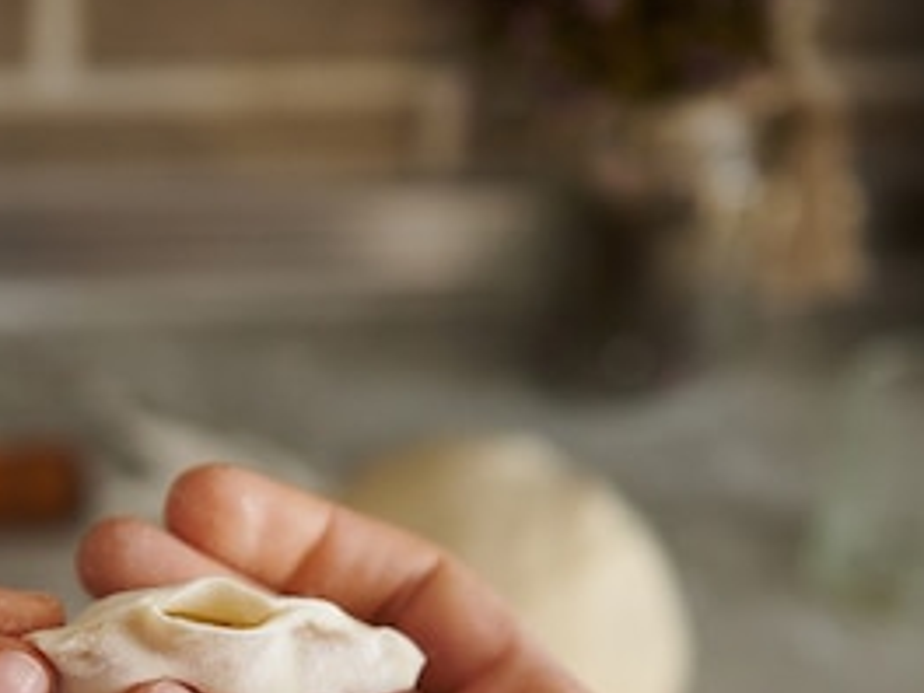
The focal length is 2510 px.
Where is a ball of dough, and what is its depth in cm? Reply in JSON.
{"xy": [551, 561], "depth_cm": 72.0}
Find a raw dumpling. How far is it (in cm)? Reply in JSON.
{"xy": [197, 656], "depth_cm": 52.5}
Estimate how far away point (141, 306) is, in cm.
92.7
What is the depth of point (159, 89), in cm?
87.3
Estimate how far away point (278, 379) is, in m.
0.90
